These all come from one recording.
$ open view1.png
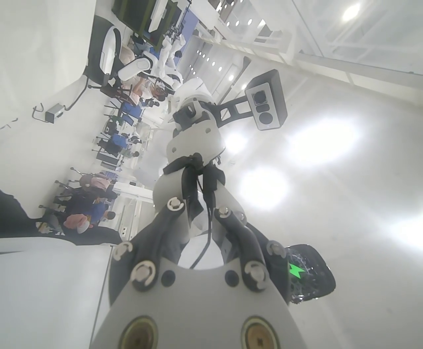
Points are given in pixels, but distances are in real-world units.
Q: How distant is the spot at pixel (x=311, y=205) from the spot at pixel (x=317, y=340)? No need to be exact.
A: I get 9 ft.
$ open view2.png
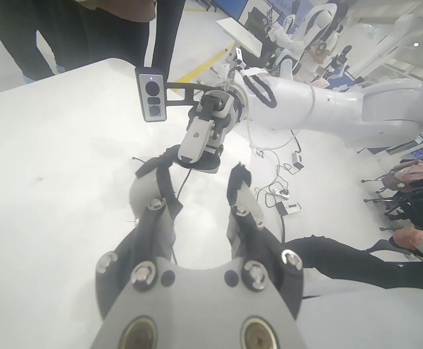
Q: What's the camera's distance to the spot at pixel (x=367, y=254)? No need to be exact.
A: I'd estimate 2 ft.
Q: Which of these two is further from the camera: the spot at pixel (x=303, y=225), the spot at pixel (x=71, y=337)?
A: I'd go with the spot at pixel (x=303, y=225).
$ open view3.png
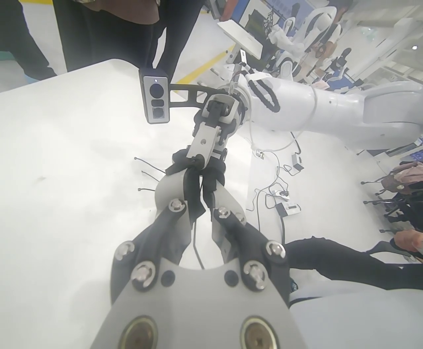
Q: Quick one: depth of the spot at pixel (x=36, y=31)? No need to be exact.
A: 4 ft.
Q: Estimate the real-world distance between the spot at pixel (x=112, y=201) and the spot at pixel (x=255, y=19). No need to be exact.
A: It comes to 11 ft.
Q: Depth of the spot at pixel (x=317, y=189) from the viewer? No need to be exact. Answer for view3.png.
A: The depth is 7 ft.
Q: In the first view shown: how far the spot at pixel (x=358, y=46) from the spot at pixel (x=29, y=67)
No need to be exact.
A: Approximately 21 ft.
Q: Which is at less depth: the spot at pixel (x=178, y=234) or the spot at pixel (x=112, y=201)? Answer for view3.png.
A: The spot at pixel (x=178, y=234) is the nearer one.
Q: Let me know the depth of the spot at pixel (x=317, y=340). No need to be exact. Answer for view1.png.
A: That's 10 ft.
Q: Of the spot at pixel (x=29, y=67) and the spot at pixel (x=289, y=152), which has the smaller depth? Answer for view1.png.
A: The spot at pixel (x=29, y=67) is nearer.
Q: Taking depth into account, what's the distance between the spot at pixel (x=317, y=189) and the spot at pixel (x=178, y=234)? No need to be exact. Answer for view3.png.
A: Roughly 8 ft in a straight line.
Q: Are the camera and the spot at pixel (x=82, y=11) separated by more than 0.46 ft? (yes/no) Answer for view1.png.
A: Yes.
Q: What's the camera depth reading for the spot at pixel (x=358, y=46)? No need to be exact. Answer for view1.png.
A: Close to 12 ft.
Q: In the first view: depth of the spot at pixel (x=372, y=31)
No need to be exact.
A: About 12 ft.
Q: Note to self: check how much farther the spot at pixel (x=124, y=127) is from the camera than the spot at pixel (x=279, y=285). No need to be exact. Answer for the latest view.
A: Around 1 ft, I think.
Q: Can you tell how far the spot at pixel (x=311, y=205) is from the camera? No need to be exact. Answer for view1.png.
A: That's 13 ft.
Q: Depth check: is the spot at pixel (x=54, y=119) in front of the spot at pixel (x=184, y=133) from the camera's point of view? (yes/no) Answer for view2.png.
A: Yes.
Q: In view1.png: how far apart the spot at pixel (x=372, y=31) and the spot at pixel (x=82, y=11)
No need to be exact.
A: approx 21 ft
